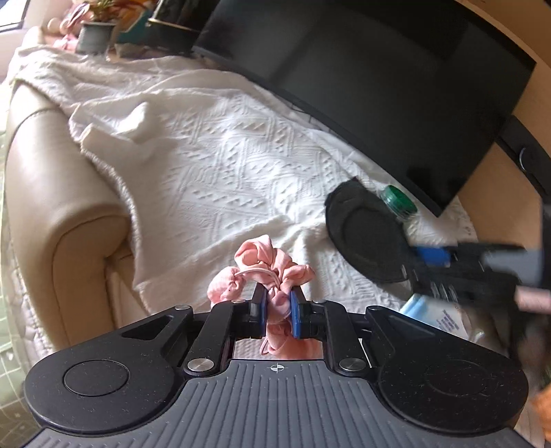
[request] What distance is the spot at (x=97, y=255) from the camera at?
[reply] roughly 152 mm
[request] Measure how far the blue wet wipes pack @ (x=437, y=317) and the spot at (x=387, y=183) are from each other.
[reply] roughly 295 mm
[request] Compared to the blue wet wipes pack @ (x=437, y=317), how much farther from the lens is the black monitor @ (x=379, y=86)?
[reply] roughly 140 mm
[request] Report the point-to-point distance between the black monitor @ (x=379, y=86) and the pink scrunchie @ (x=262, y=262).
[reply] roughly 434 mm
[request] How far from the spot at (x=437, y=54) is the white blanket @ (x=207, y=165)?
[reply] roughly 456 mm
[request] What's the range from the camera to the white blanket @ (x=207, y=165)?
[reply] roughly 323 mm
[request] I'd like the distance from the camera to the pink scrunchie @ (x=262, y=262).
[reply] roughly 145 mm
